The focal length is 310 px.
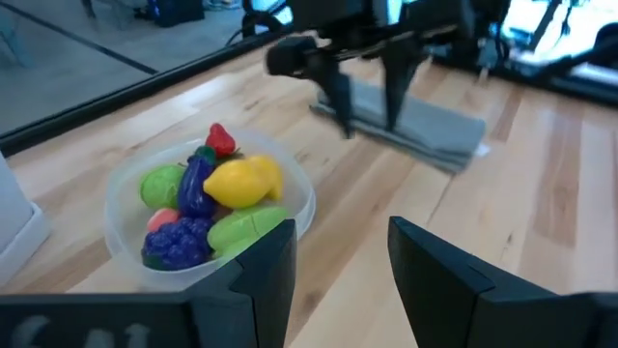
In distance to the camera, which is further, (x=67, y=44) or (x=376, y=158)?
(x=67, y=44)

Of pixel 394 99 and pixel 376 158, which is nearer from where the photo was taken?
pixel 394 99

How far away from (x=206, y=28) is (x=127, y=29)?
777 millimetres

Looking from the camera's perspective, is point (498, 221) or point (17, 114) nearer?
point (498, 221)

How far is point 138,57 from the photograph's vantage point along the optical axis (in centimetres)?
271.4

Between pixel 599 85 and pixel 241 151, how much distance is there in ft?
2.06

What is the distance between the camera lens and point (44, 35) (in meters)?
2.96

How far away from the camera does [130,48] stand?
9.329 feet

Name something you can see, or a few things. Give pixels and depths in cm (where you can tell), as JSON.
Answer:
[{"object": "yellow lemon", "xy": [243, 181], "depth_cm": 27.0}, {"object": "clear round tupperware", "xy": [300, 207]}]

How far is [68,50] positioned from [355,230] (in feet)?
11.42

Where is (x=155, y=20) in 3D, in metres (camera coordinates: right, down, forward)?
(-1.686, -1.688, 3.345)

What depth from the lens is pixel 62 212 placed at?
0.32m

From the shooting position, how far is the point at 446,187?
0.37 metres

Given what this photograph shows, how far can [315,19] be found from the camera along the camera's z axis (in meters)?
0.24

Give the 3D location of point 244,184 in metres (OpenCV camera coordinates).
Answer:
(-0.058, 0.006, 0.270)

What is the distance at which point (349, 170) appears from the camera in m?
0.38

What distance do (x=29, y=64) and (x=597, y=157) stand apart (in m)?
3.52

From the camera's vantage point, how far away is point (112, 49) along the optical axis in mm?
2806
